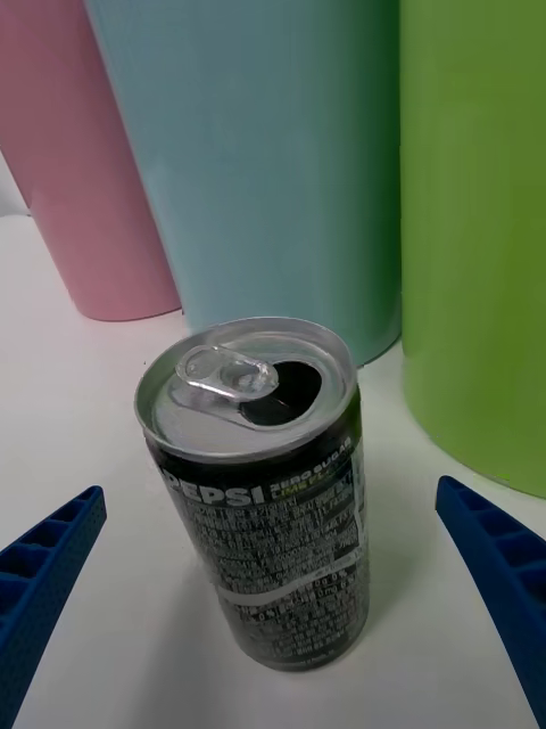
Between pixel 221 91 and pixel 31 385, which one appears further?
pixel 31 385

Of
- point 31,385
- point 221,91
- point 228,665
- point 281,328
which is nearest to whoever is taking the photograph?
point 281,328

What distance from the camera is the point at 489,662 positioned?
0.139 meters

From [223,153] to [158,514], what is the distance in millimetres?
167

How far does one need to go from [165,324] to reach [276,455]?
29.5 cm

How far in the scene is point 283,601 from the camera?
11.6 centimetres

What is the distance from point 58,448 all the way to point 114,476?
4.9 centimetres

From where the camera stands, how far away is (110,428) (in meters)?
0.265

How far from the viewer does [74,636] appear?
0.545 ft

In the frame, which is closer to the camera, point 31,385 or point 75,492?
point 75,492

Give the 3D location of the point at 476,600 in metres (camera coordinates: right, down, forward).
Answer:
(0.072, 0.081, 0.154)

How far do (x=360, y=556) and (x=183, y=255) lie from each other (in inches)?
7.33

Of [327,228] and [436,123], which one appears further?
[327,228]

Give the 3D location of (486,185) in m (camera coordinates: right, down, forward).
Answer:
(0.066, -0.056, 0.135)

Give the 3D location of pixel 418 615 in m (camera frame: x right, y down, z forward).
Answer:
(0.052, 0.086, 0.153)

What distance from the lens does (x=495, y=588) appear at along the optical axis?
101mm

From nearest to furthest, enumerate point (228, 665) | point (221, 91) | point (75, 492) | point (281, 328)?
point (281, 328) < point (228, 665) < point (221, 91) < point (75, 492)

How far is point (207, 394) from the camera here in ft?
0.335

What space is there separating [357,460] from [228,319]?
0.560ft

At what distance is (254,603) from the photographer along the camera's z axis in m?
0.114

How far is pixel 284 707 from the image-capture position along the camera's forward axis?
13.7cm

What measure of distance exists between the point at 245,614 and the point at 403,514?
9.2 centimetres

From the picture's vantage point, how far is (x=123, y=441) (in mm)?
253
